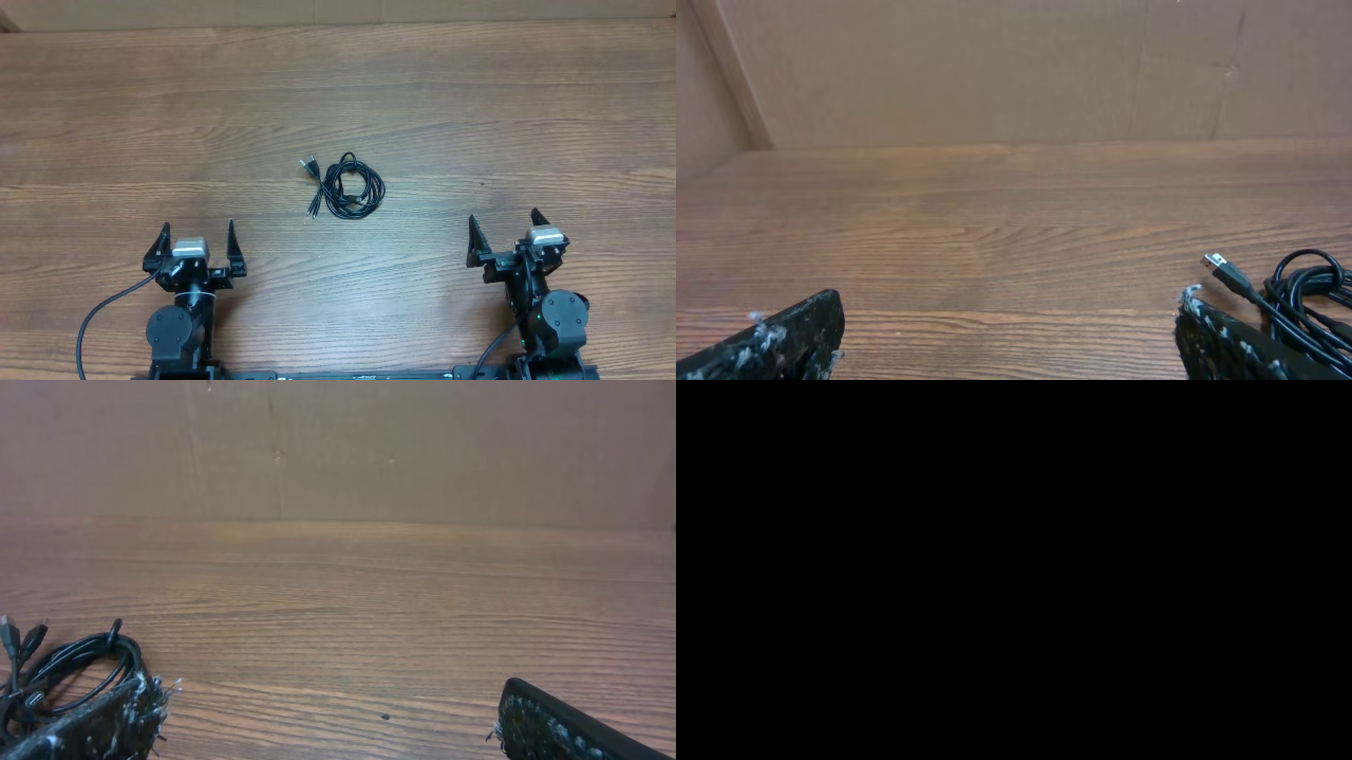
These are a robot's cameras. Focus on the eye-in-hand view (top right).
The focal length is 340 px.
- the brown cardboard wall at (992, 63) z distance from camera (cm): 56.3
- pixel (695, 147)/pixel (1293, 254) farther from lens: pixel (695, 147)
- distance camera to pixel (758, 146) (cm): 66.2
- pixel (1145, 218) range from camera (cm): 41.0
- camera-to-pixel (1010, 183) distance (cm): 49.8
